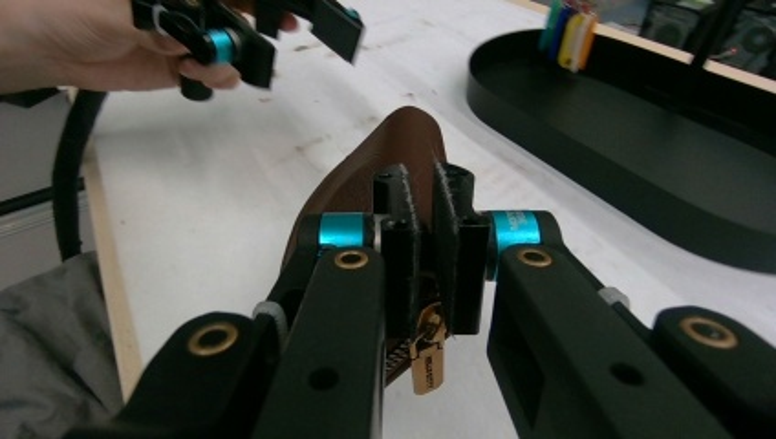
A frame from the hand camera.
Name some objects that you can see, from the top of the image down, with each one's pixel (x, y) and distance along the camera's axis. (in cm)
black oval tray: [685, 152]; 28.9 cm
grey cloth: [57, 366]; 28.7 cm

